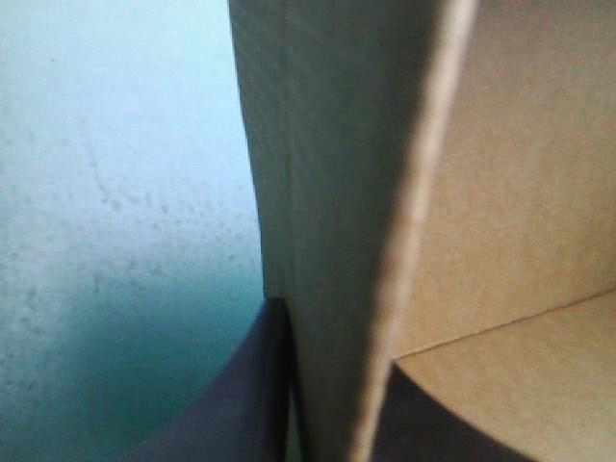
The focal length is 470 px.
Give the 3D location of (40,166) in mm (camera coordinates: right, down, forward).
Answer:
(-150, -24, 273)

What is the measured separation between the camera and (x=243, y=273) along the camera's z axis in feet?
1.044

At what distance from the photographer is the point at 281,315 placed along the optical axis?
10.5cm

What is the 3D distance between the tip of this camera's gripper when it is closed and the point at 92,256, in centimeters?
19.6

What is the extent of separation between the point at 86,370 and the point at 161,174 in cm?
12.3

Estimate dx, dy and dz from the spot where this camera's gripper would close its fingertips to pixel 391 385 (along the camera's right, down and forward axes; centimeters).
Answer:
(1.2, -0.3, -4.3)

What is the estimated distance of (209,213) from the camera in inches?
12.51

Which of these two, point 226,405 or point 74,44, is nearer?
point 226,405

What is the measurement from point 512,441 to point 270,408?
154mm

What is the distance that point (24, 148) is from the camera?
271 mm

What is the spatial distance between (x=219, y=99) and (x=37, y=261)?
163mm

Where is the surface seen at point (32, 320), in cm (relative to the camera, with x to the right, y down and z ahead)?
(-14.1, 5.9, 25.0)

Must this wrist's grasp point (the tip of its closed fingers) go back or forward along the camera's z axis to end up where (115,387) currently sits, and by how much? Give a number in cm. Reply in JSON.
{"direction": "forward", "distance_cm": 14.1}

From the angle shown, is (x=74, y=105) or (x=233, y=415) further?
(x=74, y=105)

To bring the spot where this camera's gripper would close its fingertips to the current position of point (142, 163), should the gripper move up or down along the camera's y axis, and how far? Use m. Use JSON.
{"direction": "up", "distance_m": 0.060}

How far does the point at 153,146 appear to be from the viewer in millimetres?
312

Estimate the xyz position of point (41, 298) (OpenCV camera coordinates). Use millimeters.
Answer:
(-139, 49, 255)

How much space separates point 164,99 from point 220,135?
0.146ft

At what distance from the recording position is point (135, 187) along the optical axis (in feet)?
0.978

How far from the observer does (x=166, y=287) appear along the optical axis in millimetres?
290

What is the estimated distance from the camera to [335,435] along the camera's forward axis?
74 millimetres

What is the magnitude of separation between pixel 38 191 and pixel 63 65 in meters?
0.083

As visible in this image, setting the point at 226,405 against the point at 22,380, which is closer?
the point at 226,405

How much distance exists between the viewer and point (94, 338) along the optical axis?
0.263 m
